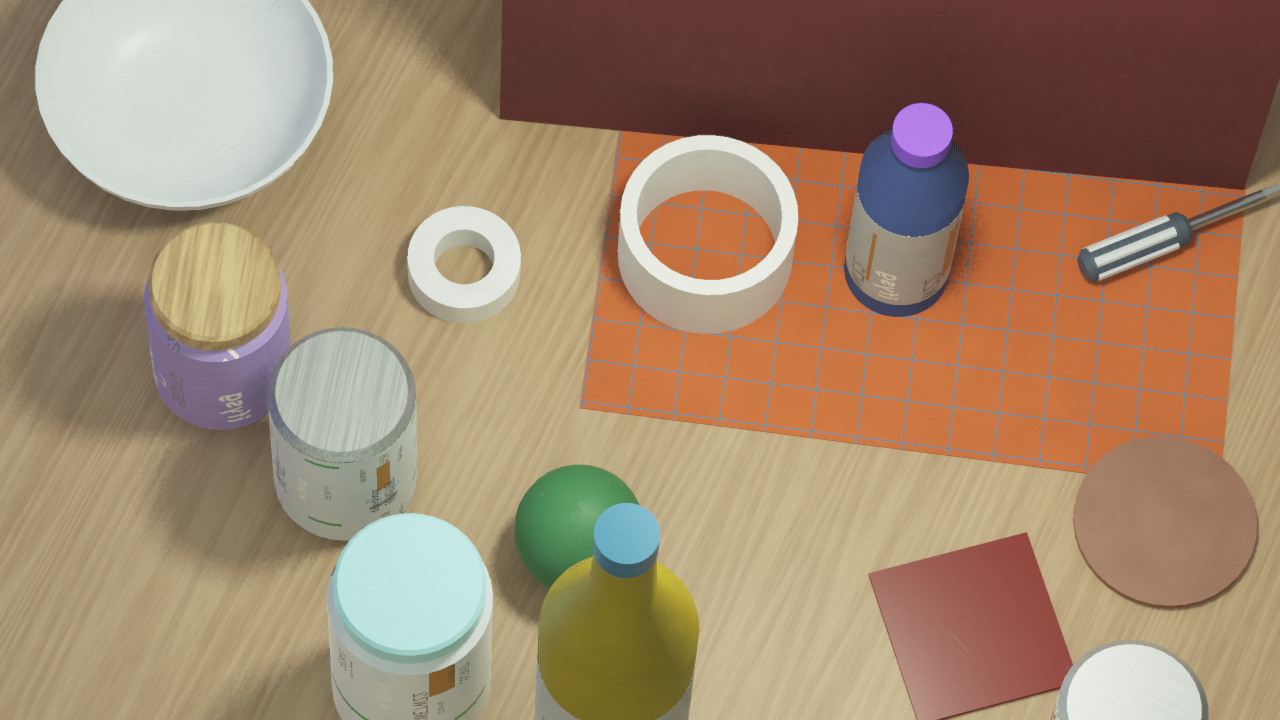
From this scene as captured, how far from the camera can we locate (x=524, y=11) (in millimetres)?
2607

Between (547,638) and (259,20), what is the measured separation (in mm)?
481

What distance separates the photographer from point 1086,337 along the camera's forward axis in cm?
267.7

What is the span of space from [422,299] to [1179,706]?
46.7 centimetres

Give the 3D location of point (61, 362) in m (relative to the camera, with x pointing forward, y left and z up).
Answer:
(2.651, 0.302, -0.001)

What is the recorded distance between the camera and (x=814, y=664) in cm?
259.6

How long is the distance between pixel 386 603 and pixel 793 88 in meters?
0.390

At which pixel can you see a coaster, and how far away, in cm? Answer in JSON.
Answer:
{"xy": [1165, 522], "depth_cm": 263.0}

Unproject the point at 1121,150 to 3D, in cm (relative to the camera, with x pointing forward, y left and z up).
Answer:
(268.8, -25.5, 11.1)

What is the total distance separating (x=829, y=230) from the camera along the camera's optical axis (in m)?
2.698

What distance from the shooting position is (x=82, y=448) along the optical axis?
2631mm

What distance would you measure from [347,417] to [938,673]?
0.333 m

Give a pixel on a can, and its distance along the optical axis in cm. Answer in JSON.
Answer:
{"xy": [342, 431], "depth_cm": 252.1}

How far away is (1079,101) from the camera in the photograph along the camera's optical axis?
2.642m

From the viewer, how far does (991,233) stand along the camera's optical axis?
270.1 cm

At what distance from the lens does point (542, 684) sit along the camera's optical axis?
243.2 centimetres
